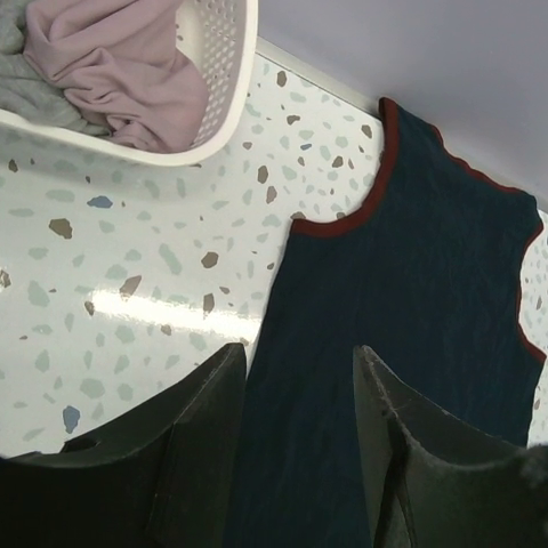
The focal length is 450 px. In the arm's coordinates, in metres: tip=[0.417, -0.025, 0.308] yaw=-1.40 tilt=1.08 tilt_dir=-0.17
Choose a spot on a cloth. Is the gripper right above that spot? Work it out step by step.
Cloth: at (107, 51)
Spot straight below the gripper: (131, 343)
Gap right in the picture ≈ -0.046 m
Gap up in the picture ≈ 0.209 m
Picture right, in the arm's axes = (cos(yaw), sin(yaw)) = (cos(-1.40), sin(-1.40)) = (0.170, -0.985)
Picture up, in the arm's axes = (-sin(yaw), cos(yaw)) = (0.985, 0.170)
Move = gap right × picture right + gap up × picture up = -0.046 × (0.170, -0.985) + 0.209 × (0.985, 0.170) = (0.198, 0.081) m
New position = tip + move = (0.417, -0.025) + (0.198, 0.081) = (0.615, 0.056) m
Distance to move = √(0.198² + 0.081²) = 0.214 m
Lined up (within 0.02 m)? 0.214 ≥ 0.02, so no
